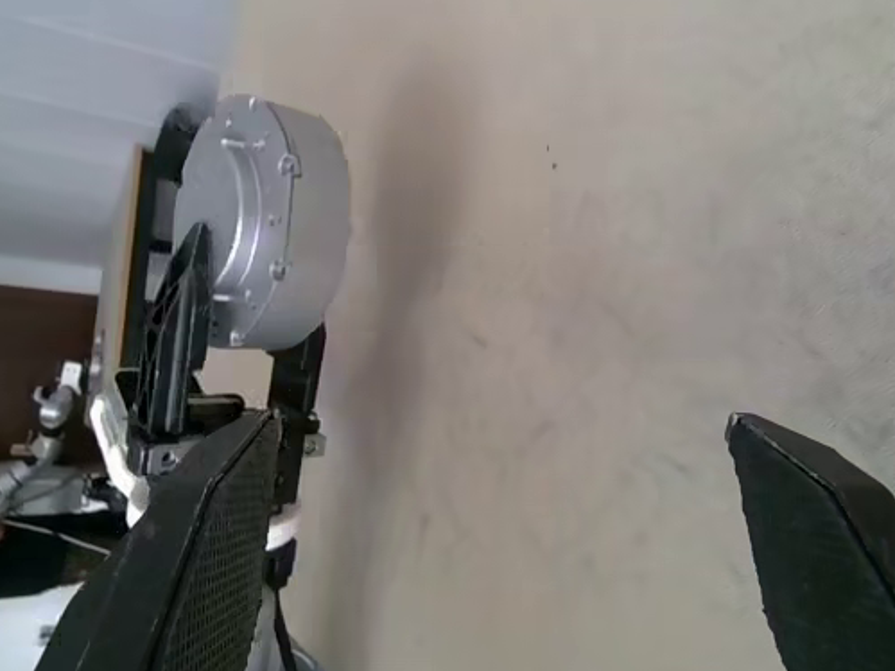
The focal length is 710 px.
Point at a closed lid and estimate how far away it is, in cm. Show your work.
Pixel: (228, 216)
Edges: (241, 346), (281, 107)
Apparent size = sqrt((281 - 241)^2 + (346 - 107)^2) = 242 px
Physical size ≈ 7.9 cm
Depth = focal length * physical size / apparent size = 710 * 7.9 / 242 = 23.2 cm
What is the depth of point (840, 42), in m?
0.144
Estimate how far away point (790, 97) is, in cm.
15.4
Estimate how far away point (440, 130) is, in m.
0.295
